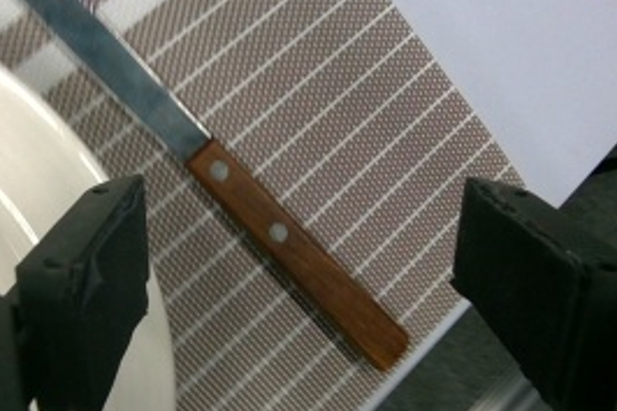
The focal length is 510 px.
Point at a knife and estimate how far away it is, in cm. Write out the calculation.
Position in the image: (374, 335)
Opposite edges: (160, 138), (186, 112)
Apparent span = sqrt((186 - 160)^2 + (138 - 112)^2) = 37 px
Real span ≈ 1.2 cm
Distance from the camera = focal length * real span / apparent span = 510 * 1.2 / 37 = 16.5 cm
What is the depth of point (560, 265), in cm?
7.2
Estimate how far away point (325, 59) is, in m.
0.18
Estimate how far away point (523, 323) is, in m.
0.08
